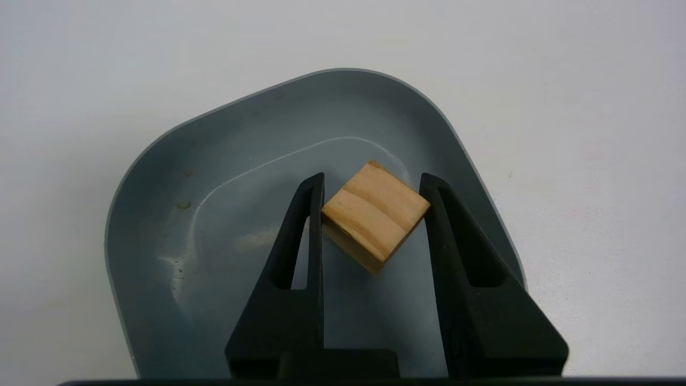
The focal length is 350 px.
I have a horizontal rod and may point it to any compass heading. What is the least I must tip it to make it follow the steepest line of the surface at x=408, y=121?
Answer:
51 deg
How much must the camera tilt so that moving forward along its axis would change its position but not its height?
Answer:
78 deg
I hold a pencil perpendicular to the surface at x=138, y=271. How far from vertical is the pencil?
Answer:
63 deg
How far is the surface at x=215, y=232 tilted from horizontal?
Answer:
3 deg
